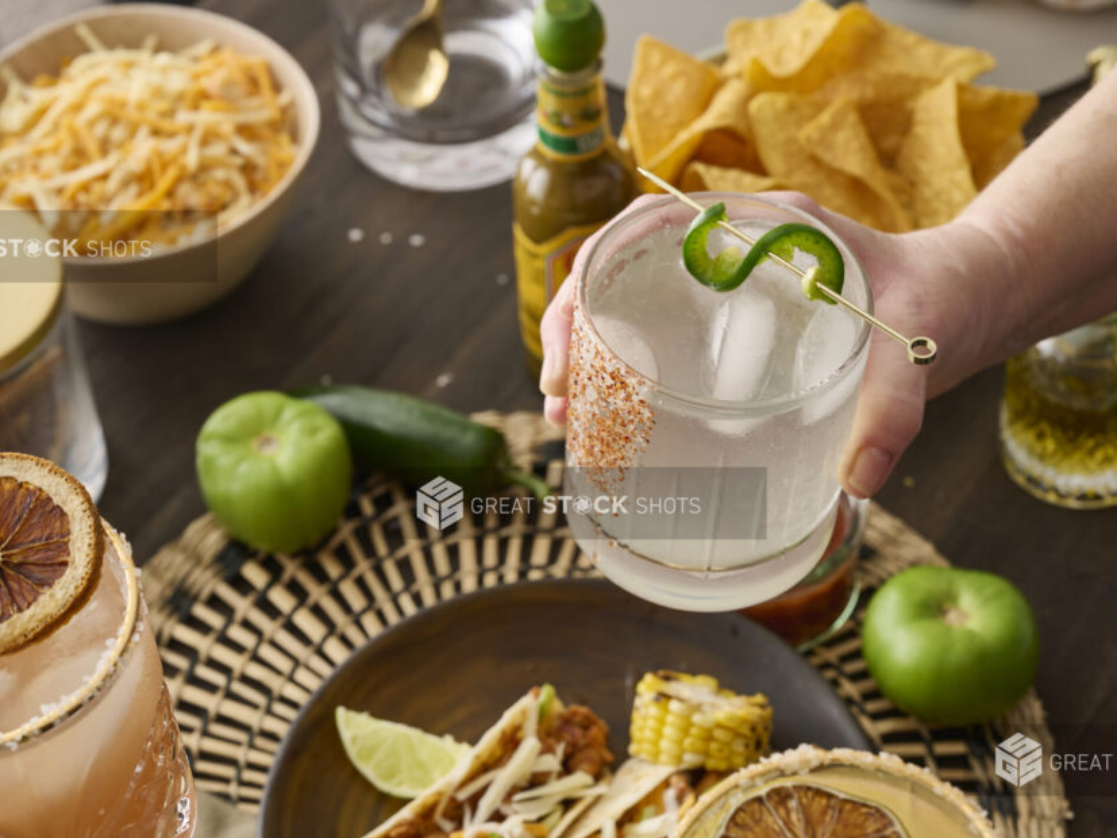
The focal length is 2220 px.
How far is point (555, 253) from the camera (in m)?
0.854
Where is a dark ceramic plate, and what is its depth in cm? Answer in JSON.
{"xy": [470, 699], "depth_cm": 81.1}
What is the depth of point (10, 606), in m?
0.569
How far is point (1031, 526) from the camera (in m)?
0.883
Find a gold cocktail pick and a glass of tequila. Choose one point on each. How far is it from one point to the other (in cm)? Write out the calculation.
Gold cocktail pick: pixel (912, 346), depth ≈ 62.1 cm
Glass of tequila: pixel (707, 411), depth ≈ 62.0 cm
Offset in the image plane ≈ 6.0 cm
Depth offset = 62.1 - 62.0 = 0.1 cm
Total distance = sqrt(offset in the image plane^2 + depth offset^2) = sqrt(6.0^2 + 0.1^2) = 6.0 cm
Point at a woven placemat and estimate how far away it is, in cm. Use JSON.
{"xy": [408, 564], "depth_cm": 87.1}
